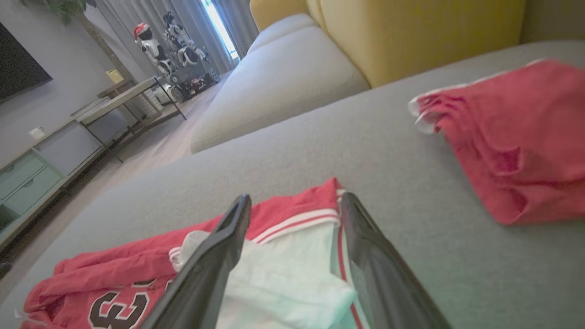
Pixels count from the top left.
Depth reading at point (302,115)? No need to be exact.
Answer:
Estimated at 41 centimetres.
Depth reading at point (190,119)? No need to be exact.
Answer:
Estimated at 223 centimetres.
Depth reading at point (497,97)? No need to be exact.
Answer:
Estimated at 16 centimetres.
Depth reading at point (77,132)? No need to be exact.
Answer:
Estimated at 202 centimetres.
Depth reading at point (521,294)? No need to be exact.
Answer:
Estimated at 13 centimetres.
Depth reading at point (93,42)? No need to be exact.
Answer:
Estimated at 268 centimetres.
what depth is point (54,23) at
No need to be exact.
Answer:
Point (54,23) sits about 227 centimetres away.
